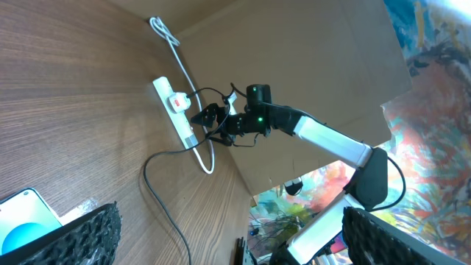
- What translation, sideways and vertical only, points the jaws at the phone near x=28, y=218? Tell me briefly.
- Approximately 20 centimeters left and 10 centimeters down.
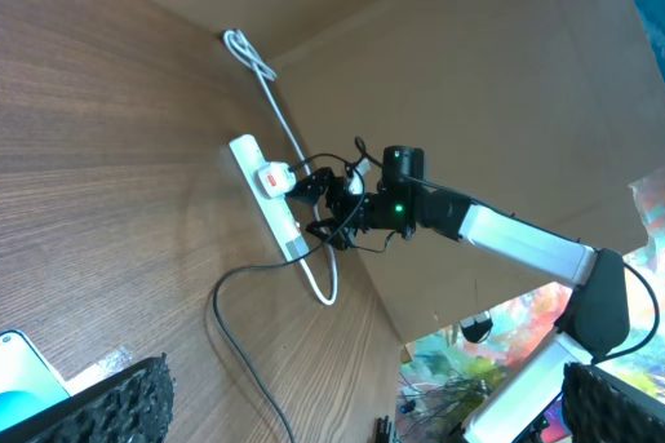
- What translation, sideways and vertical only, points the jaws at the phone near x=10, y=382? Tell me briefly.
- Approximately 20 centimeters left and 10 centimeters down.
